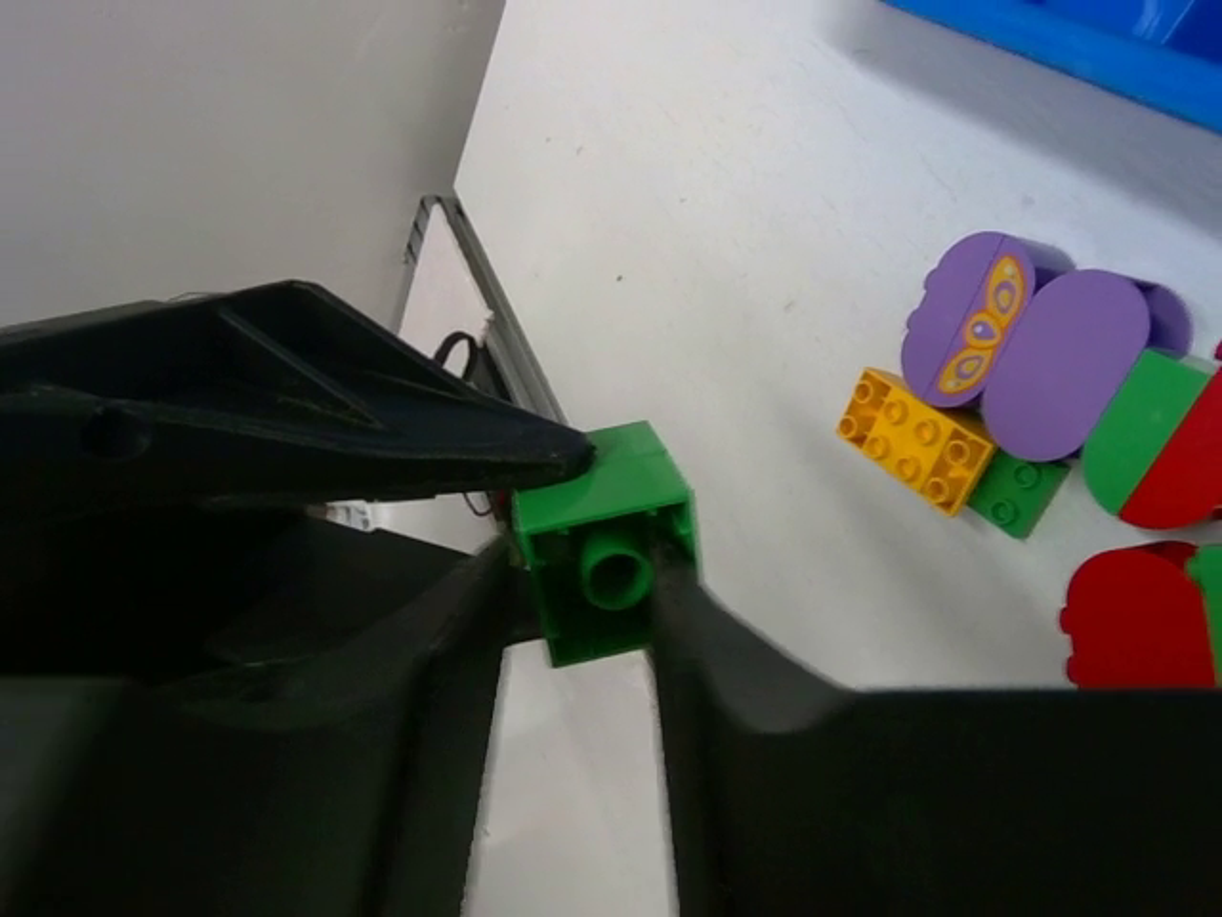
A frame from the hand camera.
Judging by eye, the yellow brick at column 936, row 449 is 11 in from the camera.
The width of the yellow brick at column 936, row 449 is 1 in.
Measured from the camera, the small green brick at column 587, row 530 is 5 in away.
The yellow brick at column 936, row 449 lies at a distance from the small green brick at column 587, row 530 of about 8 in.
